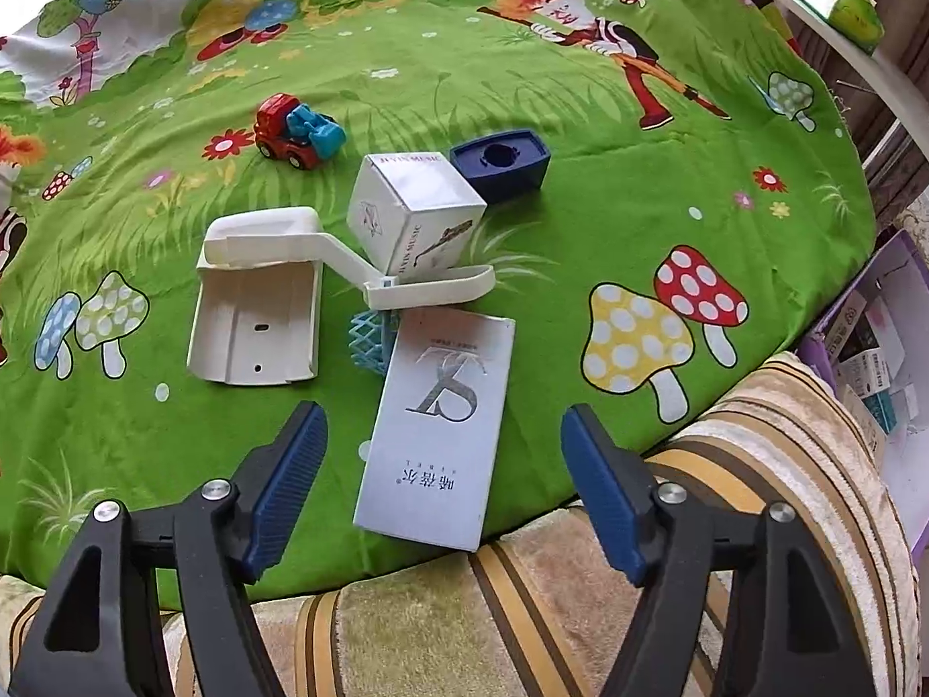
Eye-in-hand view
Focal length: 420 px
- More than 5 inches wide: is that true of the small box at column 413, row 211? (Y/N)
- N
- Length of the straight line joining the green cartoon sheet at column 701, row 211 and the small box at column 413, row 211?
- About 7.4 inches
